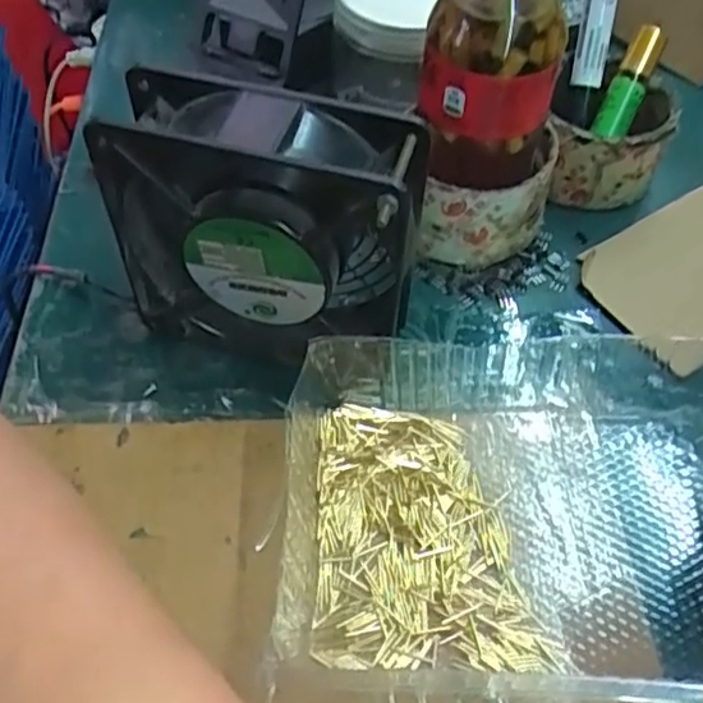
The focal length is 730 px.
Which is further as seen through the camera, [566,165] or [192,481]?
[566,165]

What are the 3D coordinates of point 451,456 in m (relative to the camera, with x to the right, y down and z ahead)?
(0.042, 0.044, 0.307)

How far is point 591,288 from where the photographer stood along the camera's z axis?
1.206 feet

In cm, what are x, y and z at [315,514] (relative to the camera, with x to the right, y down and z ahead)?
(-1.5, 6.5, 29.3)

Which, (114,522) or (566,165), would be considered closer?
(114,522)

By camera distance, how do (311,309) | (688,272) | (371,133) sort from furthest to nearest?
(688,272)
(311,309)
(371,133)

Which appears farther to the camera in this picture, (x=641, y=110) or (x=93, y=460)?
(x=641, y=110)

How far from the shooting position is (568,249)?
1.267 ft

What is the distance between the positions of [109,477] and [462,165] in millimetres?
214

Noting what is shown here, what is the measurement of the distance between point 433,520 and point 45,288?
0.730ft

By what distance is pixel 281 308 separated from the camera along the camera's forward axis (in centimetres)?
30.7

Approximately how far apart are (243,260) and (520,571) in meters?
0.161

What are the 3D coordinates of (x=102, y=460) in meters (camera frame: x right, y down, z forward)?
(-0.105, 0.046, 0.310)

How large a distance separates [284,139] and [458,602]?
0.178 m

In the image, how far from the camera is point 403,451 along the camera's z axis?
305 mm

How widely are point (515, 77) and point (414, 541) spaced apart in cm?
19.6

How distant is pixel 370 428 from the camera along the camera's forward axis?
0.311 metres

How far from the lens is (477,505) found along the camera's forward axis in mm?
295

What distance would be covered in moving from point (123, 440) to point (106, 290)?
82 mm

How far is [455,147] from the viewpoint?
34.2 cm

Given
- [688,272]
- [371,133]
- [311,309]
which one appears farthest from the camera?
[688,272]

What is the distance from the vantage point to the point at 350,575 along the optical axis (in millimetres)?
280

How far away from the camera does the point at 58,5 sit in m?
1.057
